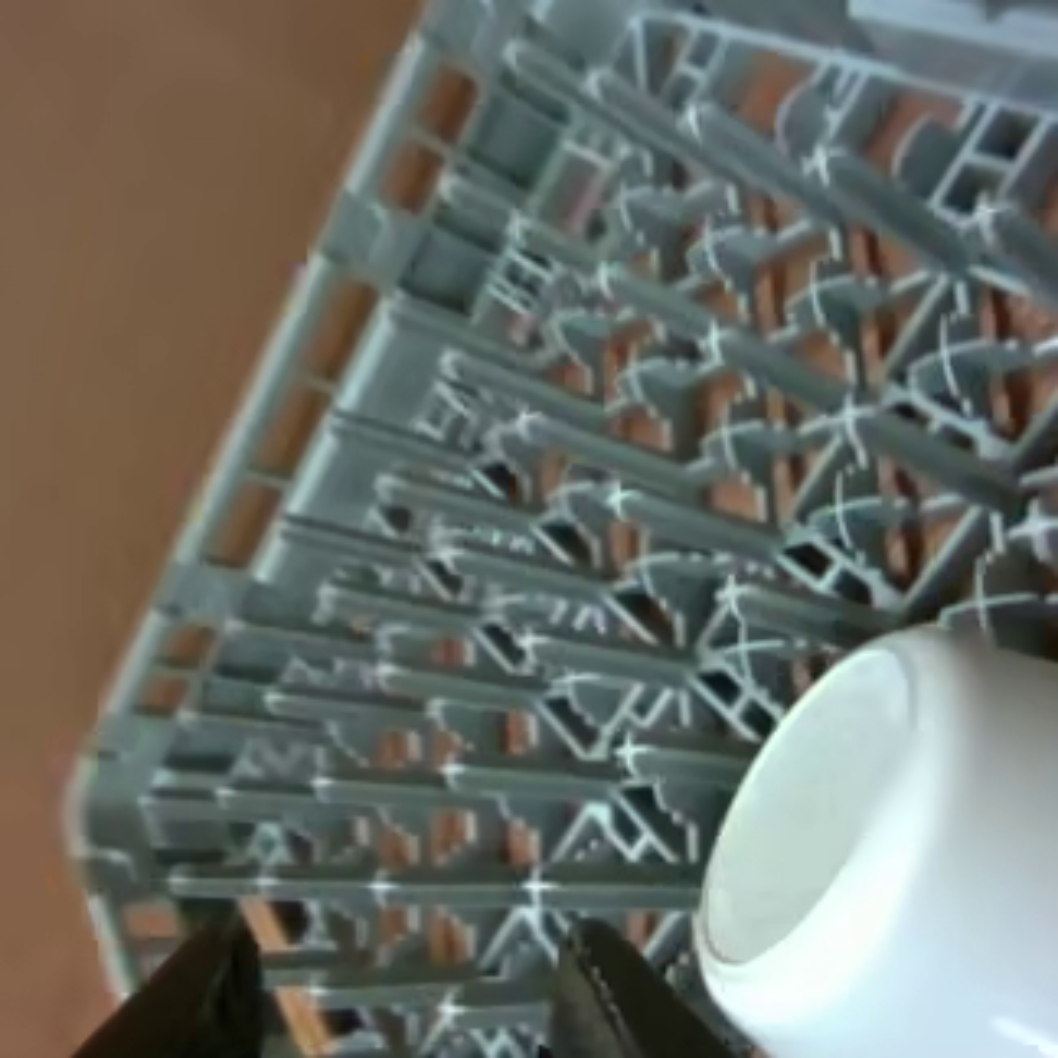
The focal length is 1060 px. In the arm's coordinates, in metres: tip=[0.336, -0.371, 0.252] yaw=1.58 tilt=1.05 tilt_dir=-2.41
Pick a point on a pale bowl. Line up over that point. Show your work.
Pale bowl: pixel (951, 899)
Spot straight below the gripper: (1049, 935)
Gap right in the image: about -0.015 m
Gap up in the image: about 0.006 m
Image right, in the arm's axes = (cos(yaw), sin(yaw)) = (cos(1.58), sin(1.58)) = (-0.009, 1.000)
Image up, in the arm's axes = (-sin(yaw), cos(yaw)) = (-1.000, -0.009)
Move = gap right * image right + gap up * image up = -0.015 * (-0.009, 1.000) + 0.006 * (-1.000, -0.009) = (-0.006, -0.015) m
New position = tip + move = (0.336, -0.371) + (-0.006, -0.015) = (0.330, -0.386) m
Length of the move = sqrt((-0.006)^2 + (-0.015)^2) = 0.016 m
Lined up before the move (within 0.02 m)? 0.016 < 0.02, so yes
